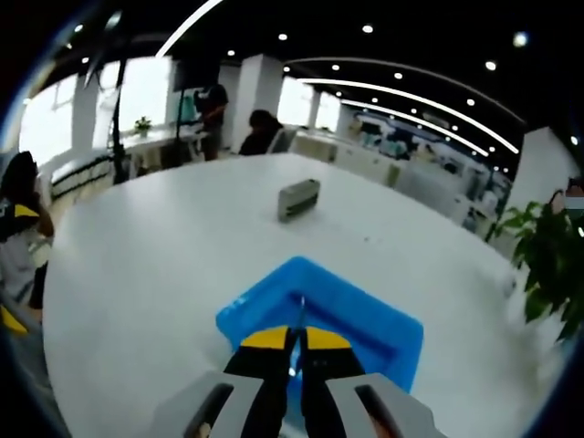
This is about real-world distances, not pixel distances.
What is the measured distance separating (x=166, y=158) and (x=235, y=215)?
2.268m

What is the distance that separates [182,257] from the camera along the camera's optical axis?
0.257 m

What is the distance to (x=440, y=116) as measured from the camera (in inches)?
125.98

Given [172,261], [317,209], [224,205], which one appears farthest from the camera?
[317,209]

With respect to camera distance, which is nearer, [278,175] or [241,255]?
[241,255]

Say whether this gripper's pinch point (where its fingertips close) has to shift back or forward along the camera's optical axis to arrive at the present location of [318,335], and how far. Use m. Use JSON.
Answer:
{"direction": "back", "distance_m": 0.035}

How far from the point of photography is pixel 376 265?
320 mm

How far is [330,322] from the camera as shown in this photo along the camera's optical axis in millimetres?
208

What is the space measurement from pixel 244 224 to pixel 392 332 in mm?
303

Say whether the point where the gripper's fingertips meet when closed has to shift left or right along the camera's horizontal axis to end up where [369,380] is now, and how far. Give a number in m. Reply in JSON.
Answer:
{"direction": "right", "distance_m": 0.023}

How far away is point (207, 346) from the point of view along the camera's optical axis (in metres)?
0.160

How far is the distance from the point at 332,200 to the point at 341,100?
6.003m

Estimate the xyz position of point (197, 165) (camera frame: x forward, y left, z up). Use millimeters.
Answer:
(651, 374, 261)

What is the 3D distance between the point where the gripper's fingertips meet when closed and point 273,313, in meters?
0.096

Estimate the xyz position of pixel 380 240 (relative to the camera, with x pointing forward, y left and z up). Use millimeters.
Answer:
(394, -189, -16)

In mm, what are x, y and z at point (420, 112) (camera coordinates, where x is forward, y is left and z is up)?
(3621, -3376, 3236)

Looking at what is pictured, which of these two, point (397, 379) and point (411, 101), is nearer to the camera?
point (397, 379)

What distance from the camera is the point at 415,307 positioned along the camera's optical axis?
0.242 metres

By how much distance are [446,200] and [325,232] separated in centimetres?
129.0

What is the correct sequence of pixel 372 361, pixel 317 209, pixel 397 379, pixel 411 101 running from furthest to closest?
pixel 411 101 > pixel 317 209 > pixel 372 361 > pixel 397 379

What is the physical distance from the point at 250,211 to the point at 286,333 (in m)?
0.343

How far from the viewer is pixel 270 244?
0.323 meters

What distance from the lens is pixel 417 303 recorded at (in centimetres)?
25.0

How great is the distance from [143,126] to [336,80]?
14.187ft

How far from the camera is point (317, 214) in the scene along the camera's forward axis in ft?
1.451

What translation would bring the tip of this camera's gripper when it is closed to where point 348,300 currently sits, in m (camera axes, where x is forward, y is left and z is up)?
(0.074, -0.055, -0.013)

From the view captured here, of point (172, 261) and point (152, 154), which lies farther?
point (152, 154)
